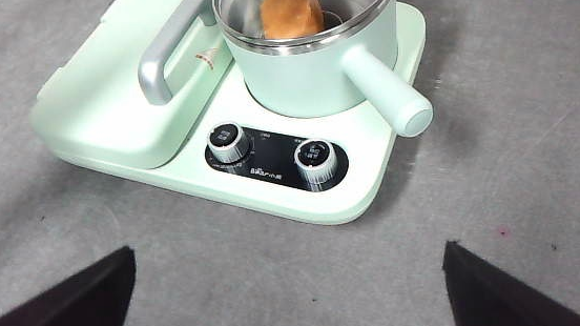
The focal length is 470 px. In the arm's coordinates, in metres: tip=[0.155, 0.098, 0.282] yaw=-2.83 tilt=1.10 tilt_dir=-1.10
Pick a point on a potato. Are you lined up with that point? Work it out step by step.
Potato: at (291, 11)
Spot straight below the gripper: below the picture
Offset right in the picture ~ -0.033 m
Offset up in the picture ~ 0.288 m
Picture right, in the arm's axes = (cos(yaw), sin(yaw)) = (cos(-2.83), sin(-2.83)) = (-0.952, -0.307)
Picture up, in the arm's axes = (-sin(yaw), cos(yaw)) = (0.307, -0.952)
Move = offset right * picture right + offset up * picture up = -0.033 * (-0.952, -0.307) + 0.288 * (0.307, -0.952) = (0.120, -0.264) m
Target = tip + move = (0.155, 0.098) + (0.120, -0.264) = (0.275, -0.166) m
Distance to move = sqrt(0.120**2 + (-0.264)**2) = 0.290 m
Lined up (within 0.02 m)? 0.290 >= 0.02, so no
